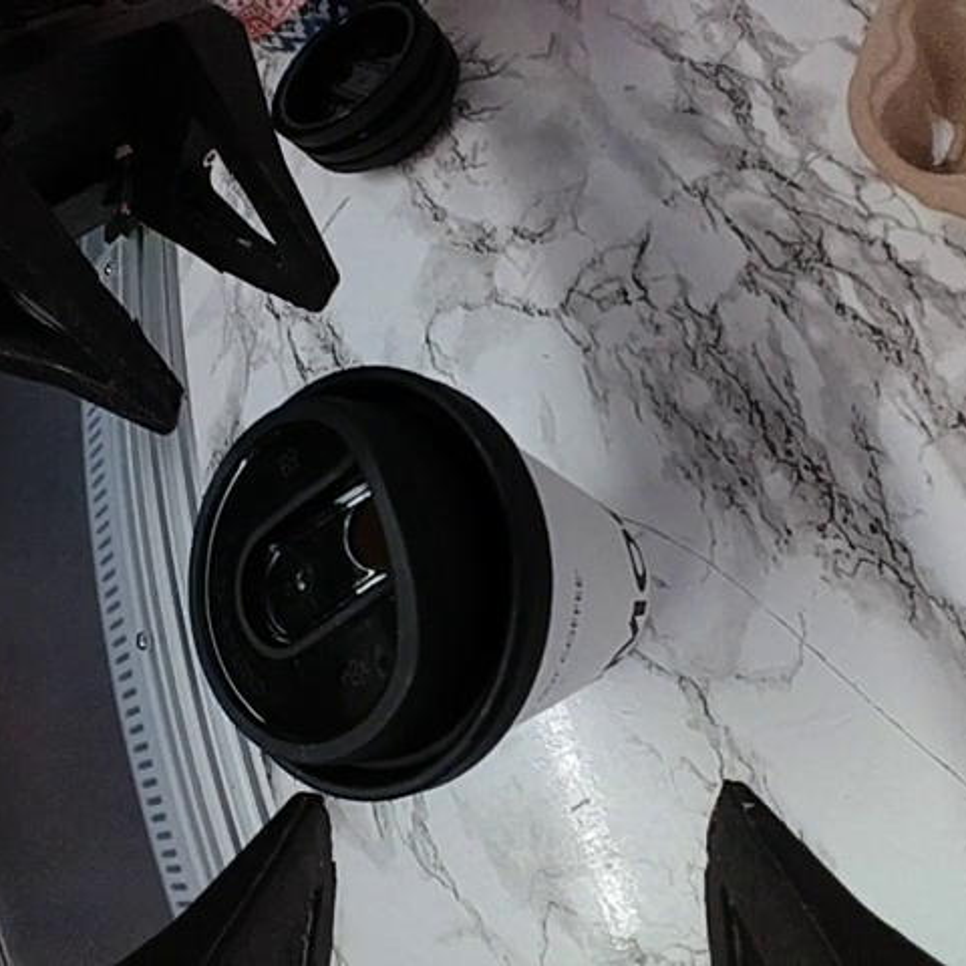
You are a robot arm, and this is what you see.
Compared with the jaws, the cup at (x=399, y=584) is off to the left.
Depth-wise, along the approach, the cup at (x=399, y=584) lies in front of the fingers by 1.2 inches.
